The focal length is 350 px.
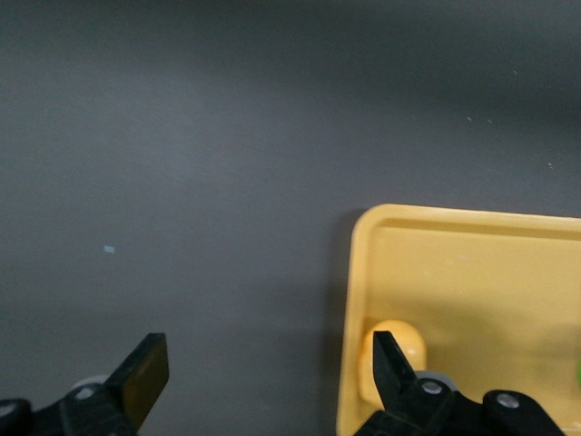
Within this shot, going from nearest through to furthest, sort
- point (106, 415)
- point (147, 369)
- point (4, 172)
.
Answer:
point (106, 415)
point (147, 369)
point (4, 172)

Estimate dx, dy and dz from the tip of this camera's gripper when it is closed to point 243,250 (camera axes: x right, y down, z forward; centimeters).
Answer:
(-4.1, -3.3, 20.4)

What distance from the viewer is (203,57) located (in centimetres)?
36.1

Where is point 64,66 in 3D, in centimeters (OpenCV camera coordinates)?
(-23.2, -15.7, 35.3)

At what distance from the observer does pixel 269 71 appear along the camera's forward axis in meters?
0.365

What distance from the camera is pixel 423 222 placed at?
366mm

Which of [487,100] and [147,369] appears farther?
[487,100]

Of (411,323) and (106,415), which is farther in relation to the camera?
(411,323)

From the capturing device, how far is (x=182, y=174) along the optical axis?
1.189 ft

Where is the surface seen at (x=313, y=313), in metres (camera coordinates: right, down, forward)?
(0.022, 0.098, 0.374)

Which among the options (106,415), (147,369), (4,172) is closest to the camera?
(106,415)

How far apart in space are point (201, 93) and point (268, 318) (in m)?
0.244

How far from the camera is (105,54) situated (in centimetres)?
35.5

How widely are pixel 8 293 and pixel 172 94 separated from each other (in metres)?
0.264

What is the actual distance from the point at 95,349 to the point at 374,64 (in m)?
0.417

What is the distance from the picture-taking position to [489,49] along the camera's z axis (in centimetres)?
37.7

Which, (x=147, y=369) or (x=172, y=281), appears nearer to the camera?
(x=147, y=369)

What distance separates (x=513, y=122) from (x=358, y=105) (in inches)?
6.80

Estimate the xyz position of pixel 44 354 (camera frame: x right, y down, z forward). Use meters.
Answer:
(-0.256, 0.137, 0.359)

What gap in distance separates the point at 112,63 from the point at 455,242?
405 millimetres

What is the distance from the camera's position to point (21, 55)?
0.350 metres

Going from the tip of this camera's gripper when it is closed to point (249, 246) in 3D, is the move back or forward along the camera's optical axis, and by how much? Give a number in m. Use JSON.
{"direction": "forward", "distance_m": 0.204}

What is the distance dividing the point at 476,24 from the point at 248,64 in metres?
0.249

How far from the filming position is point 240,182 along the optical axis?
1.200 ft

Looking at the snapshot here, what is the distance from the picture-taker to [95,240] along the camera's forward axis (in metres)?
0.359

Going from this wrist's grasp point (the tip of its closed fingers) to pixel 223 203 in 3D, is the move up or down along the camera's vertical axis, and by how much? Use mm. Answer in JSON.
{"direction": "up", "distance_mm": 81}

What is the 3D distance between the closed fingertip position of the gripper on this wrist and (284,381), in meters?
0.236
